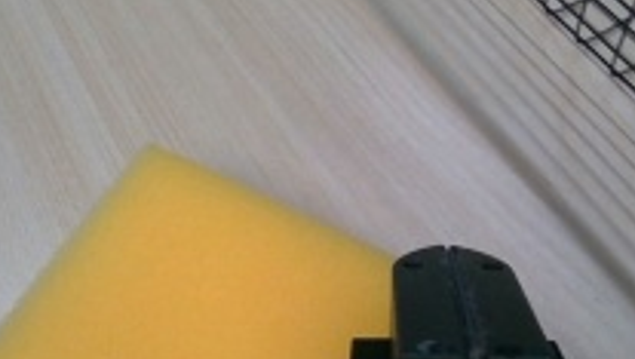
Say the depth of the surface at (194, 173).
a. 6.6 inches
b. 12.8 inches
a
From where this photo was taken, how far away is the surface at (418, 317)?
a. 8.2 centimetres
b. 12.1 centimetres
a
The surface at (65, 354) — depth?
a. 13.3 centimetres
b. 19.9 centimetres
a
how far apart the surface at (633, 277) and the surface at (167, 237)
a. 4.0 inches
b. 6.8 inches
a
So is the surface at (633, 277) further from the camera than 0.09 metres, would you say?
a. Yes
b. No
a
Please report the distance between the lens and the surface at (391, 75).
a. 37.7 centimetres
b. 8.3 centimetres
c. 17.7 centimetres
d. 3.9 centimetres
c
